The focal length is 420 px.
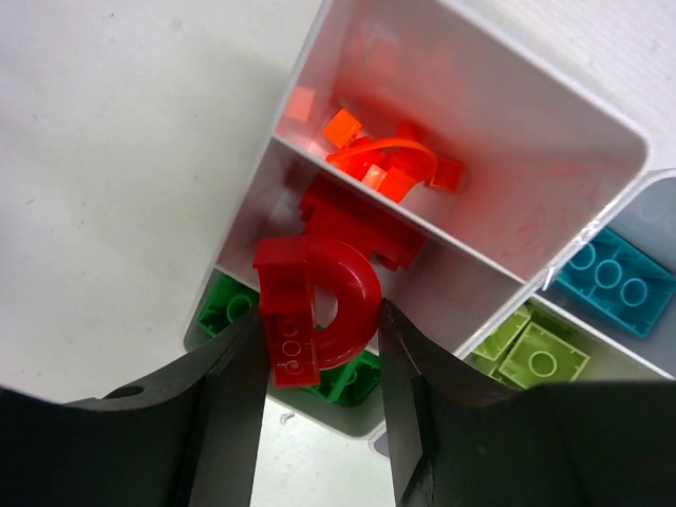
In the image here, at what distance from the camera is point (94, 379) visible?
0.249 metres

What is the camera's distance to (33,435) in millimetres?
35

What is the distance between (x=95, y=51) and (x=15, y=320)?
15.9cm

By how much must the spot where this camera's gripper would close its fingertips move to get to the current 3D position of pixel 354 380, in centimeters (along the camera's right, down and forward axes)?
(1.2, 4.1, 5.5)

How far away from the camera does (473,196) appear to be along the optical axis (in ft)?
0.696

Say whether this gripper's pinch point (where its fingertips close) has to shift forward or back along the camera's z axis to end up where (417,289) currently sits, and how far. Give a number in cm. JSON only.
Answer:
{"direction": "forward", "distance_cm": 6.3}

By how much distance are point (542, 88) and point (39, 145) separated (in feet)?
0.810

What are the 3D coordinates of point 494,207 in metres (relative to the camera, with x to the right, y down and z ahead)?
(0.067, -0.021, 0.180)

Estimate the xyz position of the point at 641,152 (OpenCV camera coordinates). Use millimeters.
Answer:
(80, -28, 110)

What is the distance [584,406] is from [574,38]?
0.869 feet

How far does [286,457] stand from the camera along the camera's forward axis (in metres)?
0.265

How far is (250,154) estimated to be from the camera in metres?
0.233

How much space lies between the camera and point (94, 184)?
0.756 feet

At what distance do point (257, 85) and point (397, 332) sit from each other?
173mm

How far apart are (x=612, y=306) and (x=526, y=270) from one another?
0.286 feet

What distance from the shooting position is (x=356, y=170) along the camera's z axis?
0.687ft

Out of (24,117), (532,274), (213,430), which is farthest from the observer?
(24,117)

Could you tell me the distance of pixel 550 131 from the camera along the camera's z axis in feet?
0.428

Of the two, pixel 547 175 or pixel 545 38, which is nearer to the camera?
pixel 547 175

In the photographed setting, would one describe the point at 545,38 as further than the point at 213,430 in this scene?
Yes

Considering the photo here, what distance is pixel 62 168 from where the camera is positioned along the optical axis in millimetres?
228

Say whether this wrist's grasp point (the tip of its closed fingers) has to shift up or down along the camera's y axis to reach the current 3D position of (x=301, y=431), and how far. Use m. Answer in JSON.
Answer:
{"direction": "down", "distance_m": 0.091}

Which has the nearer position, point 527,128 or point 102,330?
point 527,128

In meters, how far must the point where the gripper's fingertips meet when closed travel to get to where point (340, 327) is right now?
0.012

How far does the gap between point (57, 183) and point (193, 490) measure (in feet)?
0.735

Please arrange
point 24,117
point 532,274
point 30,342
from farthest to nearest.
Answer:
point 30,342 → point 24,117 → point 532,274

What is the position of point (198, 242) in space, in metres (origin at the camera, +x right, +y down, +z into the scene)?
(-0.082, -0.008, 0.239)
